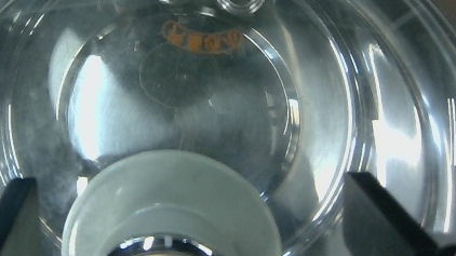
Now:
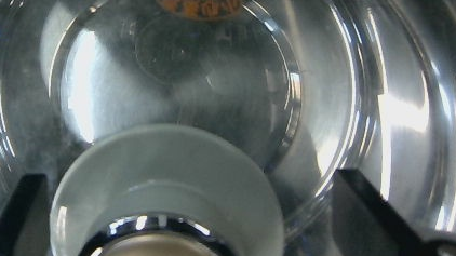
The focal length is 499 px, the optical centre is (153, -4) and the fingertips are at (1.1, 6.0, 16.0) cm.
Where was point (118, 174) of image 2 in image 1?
[126, 197]
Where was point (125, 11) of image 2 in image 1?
[131, 38]
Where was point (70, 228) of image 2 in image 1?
[82, 248]
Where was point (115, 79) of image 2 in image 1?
[120, 104]
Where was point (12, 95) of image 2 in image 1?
[21, 118]
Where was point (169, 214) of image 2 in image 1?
[174, 235]
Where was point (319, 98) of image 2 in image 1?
[317, 123]
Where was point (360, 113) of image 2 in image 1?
[356, 139]
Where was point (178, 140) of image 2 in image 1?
[182, 166]
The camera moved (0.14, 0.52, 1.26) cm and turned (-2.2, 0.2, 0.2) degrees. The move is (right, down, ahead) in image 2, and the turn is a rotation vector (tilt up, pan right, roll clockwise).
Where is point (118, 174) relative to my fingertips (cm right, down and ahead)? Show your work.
Match in image 1: (126, 197)
Lens distortion: small
Without the rotation = (126, 197) rotated by (2.2, -0.2, -0.2) degrees = (125, 175)
Shift in x = 125 − 118 = 7 px, too small to triangulate
Depth by eye ≈ 14.1 cm
Right of the camera = (x − centre x) × depth ÷ focal length = (118 − 153) × 14.1 ÷ 499 = -1.0 cm
Down from the camera = (y − centre y) × depth ÷ focal length = (174 − (-4)) × 14.1 ÷ 499 = 5.0 cm
Offset = (right, down, depth) − fingertips = (-1.0, 5.0, 14.1) − (1.1, 6.0, 16.0) = (-2.1, -1.0, -1.9) cm
Between the fingers? maybe
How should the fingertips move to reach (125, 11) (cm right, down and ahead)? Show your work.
Match in image 1: (131, 38)
Lens distortion: small
Without the rotation = (131, 38) rotated by (2.2, -0.2, -0.2) degrees = (129, 19)
Shift in y = 19 − 11 = 8 px, too small to triangulate
Depth by eye ≈ 25.6 cm
Right of the camera = (x − centre x) × depth ÷ focal length = (125 − 153) × 25.6 ÷ 499 = -1.4 cm
Down from the camera = (y − centre y) × depth ÷ focal length = (11 − (-4)) × 25.6 ÷ 499 = 0.8 cm
Offset = (right, down, depth) − fingertips = (-1.4, 0.8, 25.6) − (1.1, 6.0, 16.0) = (-2.5, -5.2, 9.6) cm
Between the fingers? no
